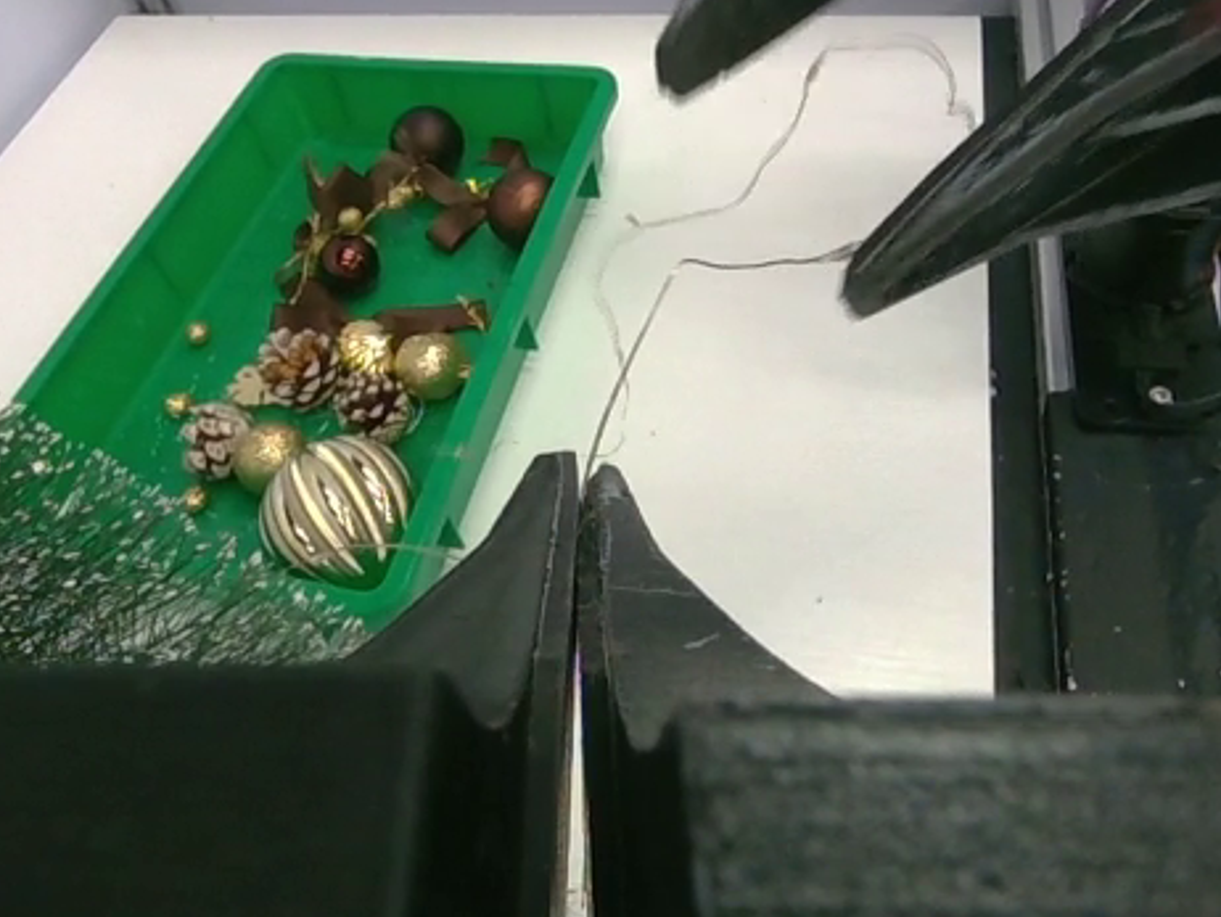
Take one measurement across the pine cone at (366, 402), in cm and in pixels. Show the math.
Actual size ≈ 4.0 cm
Opposite edges: (336, 392), (411, 417)
Size in the image = sqrt((411 - 336)^2 + (417 - 392)^2) = 79 px
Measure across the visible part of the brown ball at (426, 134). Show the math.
Actual size ≈ 4.5 cm
Opposite edges: (397, 124), (464, 148)
Size in the image = sqrt((464 - 397)^2 + (148 - 124)^2) = 71 px
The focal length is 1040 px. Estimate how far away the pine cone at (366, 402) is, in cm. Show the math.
Distance from the camera = focal length * actual size / size in the image = 1040 * 4.0 / 79 = 52.7 cm
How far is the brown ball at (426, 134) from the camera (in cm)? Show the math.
Distance from the camera = focal length * actual size / size in the image = 1040 * 4.5 / 71 = 65.9 cm
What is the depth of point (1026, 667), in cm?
42.6
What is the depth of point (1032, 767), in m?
0.032
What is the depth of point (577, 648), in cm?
8.4
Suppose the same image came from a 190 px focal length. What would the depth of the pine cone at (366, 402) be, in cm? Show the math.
Distance from the camera = focal length * actual size / size in the image = 190 * 4.0 / 79 = 9.6 cm
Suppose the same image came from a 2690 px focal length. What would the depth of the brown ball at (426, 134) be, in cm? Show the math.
Distance from the camera = focal length * actual size / size in the image = 2690 * 4.5 / 71 = 170.5 cm
